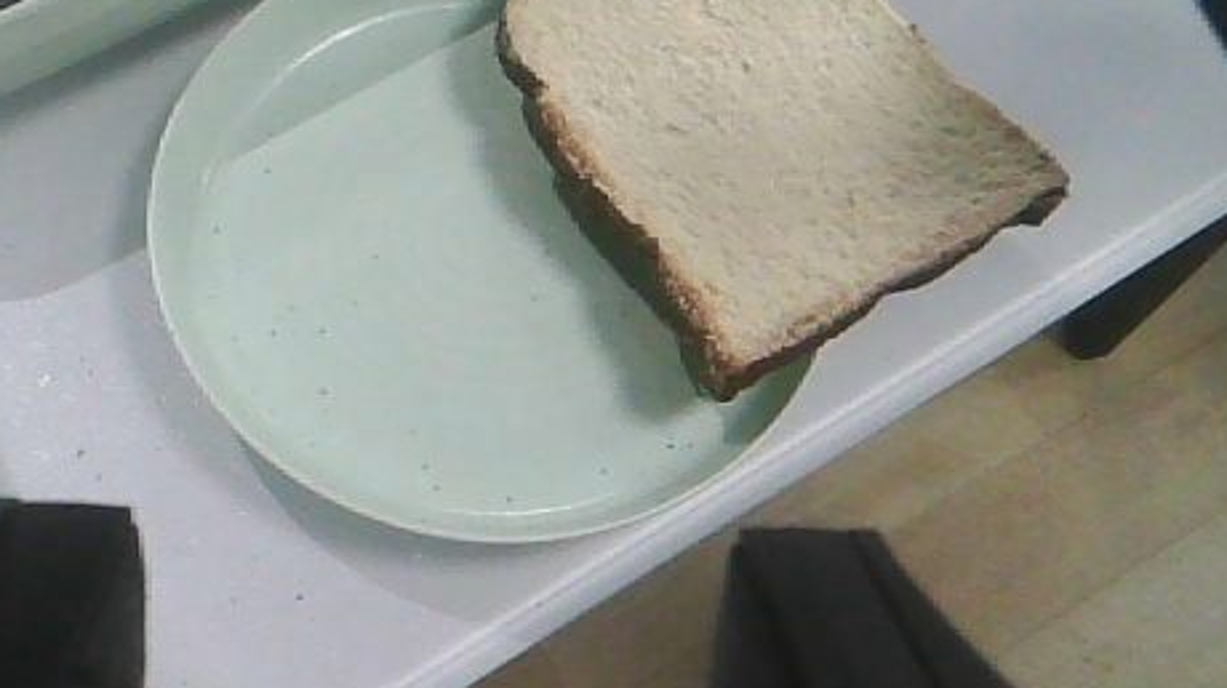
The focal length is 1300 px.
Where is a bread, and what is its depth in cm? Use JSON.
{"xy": [753, 132], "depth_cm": 34.5}
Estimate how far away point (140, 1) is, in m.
0.350
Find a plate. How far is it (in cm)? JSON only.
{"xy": [385, 300], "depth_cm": 35.4}
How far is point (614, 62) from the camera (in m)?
0.354
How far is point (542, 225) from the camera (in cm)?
36.8
